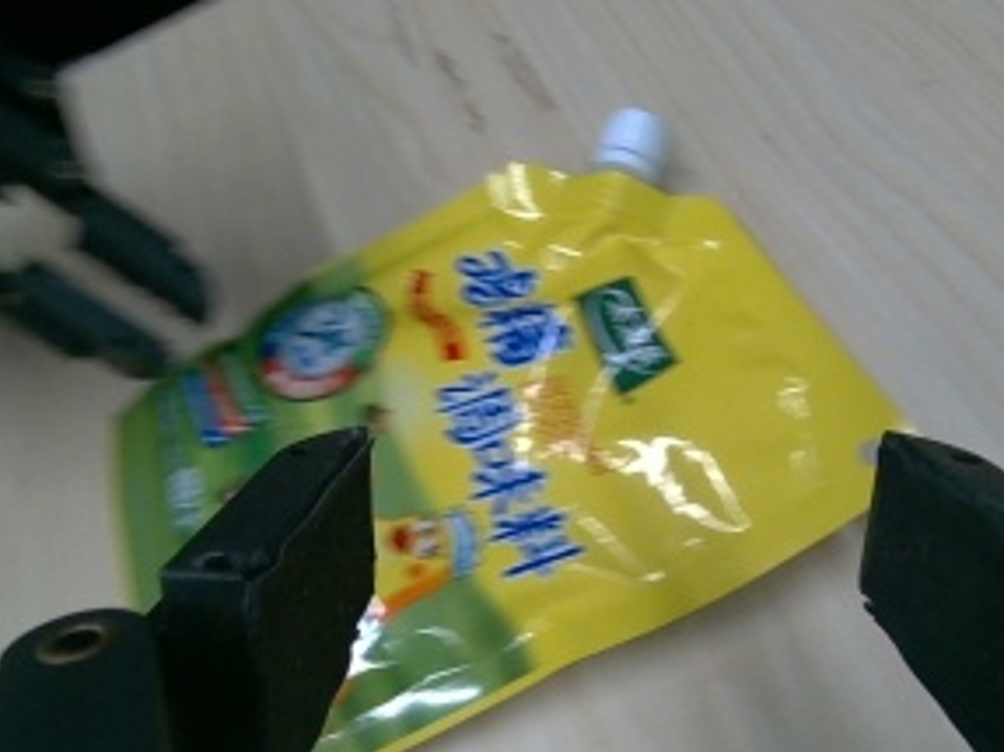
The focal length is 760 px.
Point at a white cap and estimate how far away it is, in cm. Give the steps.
Position in the image: (631, 152)
Opposite edges: (603, 134), (667, 152)
Size in pixels = √((667 - 603)² + (152 - 134)²) = 66 px
Actual size ≈ 2.1 cm
Depth = focal length · actual size / size in pixels = 760 · 2.1 / 66 = 24.2 cm
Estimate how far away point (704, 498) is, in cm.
18.7
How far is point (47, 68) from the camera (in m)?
0.201
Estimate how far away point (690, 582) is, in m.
0.179
